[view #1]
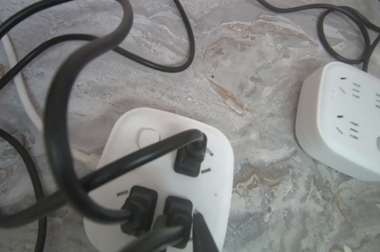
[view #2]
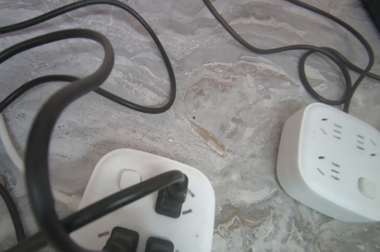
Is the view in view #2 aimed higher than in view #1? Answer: yes
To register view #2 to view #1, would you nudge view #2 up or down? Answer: up
